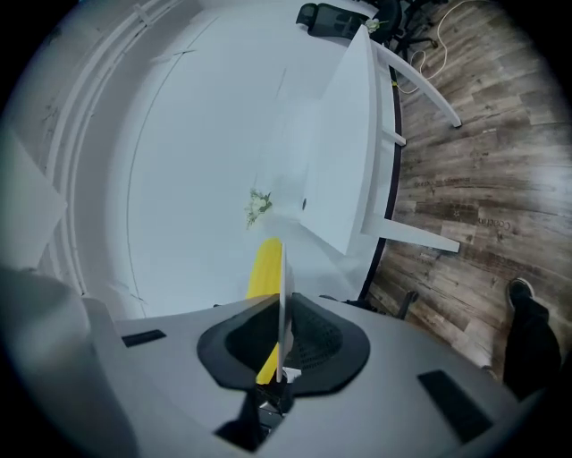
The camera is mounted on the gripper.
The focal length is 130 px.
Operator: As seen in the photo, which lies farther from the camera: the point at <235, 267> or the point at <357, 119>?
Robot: I think the point at <235, 267>.
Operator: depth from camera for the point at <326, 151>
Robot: Its depth is about 50.4 cm.
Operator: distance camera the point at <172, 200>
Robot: 76.8 cm, roughly.
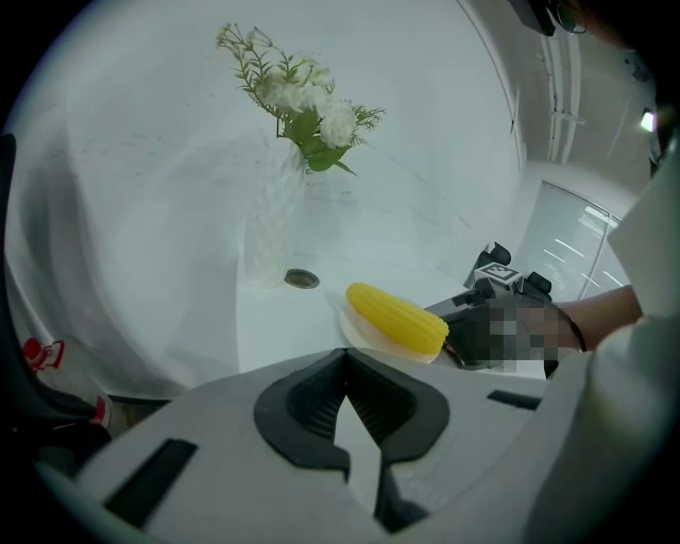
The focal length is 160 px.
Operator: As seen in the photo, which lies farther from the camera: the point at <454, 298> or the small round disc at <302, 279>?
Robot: I think the small round disc at <302, 279>.
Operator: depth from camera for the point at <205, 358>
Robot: Its depth is about 38.1 cm.
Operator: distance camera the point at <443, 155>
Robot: 45.7 cm, roughly.
